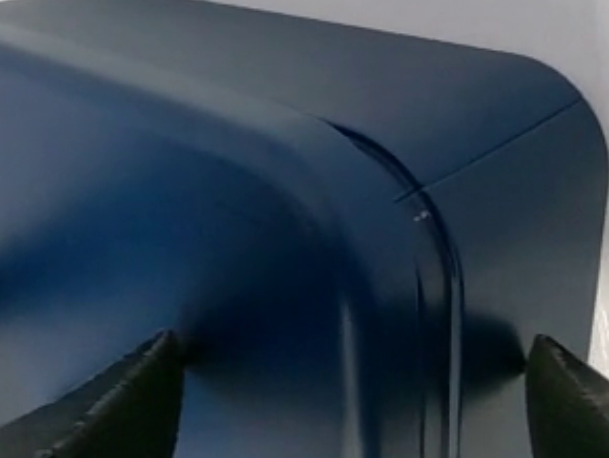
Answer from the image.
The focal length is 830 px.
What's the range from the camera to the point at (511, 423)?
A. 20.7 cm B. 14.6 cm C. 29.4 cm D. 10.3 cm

B.

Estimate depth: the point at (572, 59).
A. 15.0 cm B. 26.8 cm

A.

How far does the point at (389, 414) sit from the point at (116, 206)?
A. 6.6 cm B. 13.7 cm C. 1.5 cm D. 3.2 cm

A.

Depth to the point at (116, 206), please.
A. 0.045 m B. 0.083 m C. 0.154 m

C.

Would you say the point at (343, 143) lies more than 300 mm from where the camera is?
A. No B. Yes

A.

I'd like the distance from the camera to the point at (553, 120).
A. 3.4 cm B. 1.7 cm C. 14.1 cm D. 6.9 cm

C.

